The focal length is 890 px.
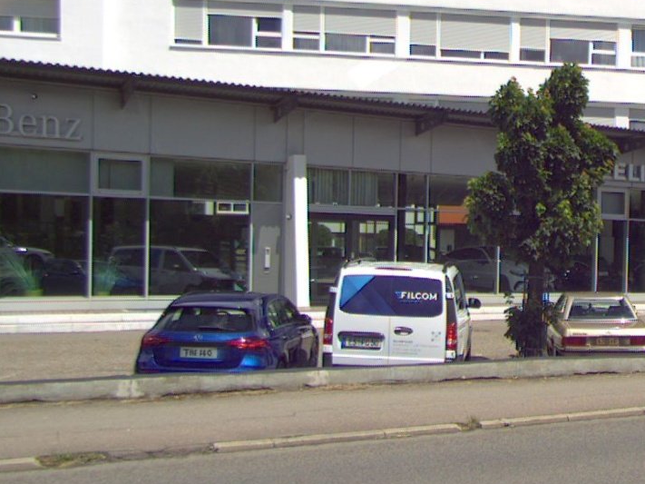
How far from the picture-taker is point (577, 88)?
13615 mm

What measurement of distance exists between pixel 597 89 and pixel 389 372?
2337cm

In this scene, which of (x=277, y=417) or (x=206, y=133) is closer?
(x=277, y=417)

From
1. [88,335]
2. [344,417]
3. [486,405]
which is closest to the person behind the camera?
[344,417]

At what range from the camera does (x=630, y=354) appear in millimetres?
11837

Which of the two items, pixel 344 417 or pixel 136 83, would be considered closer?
pixel 344 417

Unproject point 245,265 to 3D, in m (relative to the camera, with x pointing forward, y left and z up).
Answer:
(22.85, 1.78, -0.57)

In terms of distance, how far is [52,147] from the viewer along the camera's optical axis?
2177 centimetres

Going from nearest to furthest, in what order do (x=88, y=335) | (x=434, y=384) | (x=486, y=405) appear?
1. (x=486, y=405)
2. (x=434, y=384)
3. (x=88, y=335)

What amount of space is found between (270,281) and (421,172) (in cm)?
496

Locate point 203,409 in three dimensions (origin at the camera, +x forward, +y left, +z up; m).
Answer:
(8.75, 1.06, -1.51)

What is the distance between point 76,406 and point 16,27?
85.5ft

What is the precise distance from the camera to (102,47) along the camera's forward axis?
1275 inches

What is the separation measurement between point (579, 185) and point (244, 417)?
7261 mm

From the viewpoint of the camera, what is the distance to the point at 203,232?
39.9 metres

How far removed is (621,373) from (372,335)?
335 centimetres

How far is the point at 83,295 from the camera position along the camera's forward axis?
70.7 feet

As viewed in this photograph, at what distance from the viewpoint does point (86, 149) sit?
21635mm

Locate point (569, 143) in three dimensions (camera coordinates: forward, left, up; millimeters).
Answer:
(13603, -3842, 1490)

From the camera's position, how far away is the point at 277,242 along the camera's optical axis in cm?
2313

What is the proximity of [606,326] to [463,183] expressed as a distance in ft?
11.7

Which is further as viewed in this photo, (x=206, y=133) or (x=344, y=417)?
(x=206, y=133)

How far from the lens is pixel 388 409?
8.44 metres
